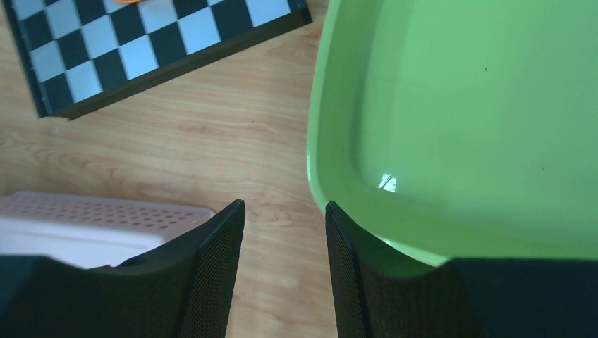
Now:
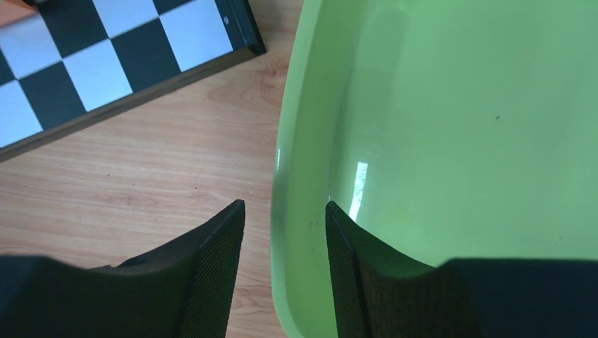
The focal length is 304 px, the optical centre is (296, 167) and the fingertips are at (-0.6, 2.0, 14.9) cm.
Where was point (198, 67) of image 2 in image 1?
[265, 25]
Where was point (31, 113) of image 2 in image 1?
[152, 56]
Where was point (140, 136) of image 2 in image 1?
[217, 82]
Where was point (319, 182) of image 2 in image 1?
[345, 113]
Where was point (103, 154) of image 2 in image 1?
[189, 95]
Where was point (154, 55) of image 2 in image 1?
[237, 16]
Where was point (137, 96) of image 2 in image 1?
[221, 47]
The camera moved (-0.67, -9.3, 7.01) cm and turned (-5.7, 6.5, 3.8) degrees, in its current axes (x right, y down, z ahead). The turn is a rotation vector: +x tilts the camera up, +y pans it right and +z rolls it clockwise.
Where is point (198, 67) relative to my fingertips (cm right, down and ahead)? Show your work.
Match in image 1: (265, 25)
Lens distortion: small
Without the rotation = (265, 25) rotated by (5.7, -6.5, -3.8) degrees = (216, -13)
Disparity in y = -13 - 67 = -80 px
Pixels from centre = -13 - 167 = -180 px
Depth = (focal length * move down - pixels from centre * move ahead) / disparity = (304 * (-9.3) - (-180) * 7.01) / (-80) = (-2827.2 - (-1261.8)) / (-80) = -1565.4 / (-80) = 19.6 cm
Right of the camera = (x - centre x) * depth / focal length = (198 - 296) * 19.6 / 304 = -6.3 cm
Down from the camera = (y - centre y) * depth / focal length = (67 - 167) * 19.6 / 304 = -6.4 cm
Offset = (right, down, depth) - fingertips = (-6.3, -6.4, 19.6) - (-0.6, 2.0, 14.9) = (-5.7, -8.4, 4.7) cm
If I closed now, would that point be between the fingertips? no
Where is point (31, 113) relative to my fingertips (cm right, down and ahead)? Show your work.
Match in image 1: (152, 56)
Lens distortion: small
Without the rotation = (152, 56) rotated by (5.7, -6.5, -3.8) degrees = (90, 24)
Disparity in y = 24 - 113 = -89 px
Pixels from centre = 24 - 167 = -143 px
Depth = (focal length * move down - pixels from centre * move ahead) / disparity = (304 * (-9.3) - (-143) * 7.01) / (-89) = (-2827.2 - (-1002.43)) / (-89) = -1824.77 / (-89) = 20.5 cm
Right of the camera: about -18.1 cm
Down from the camera: about -3.7 cm
Offset = (right, down, depth) - fingertips = (-18.1, -3.7, 20.5) - (-0.6, 2.0, 14.9) = (-17.5, -5.7, 5.6) cm
If I closed now, would that point be between the fingertips? no
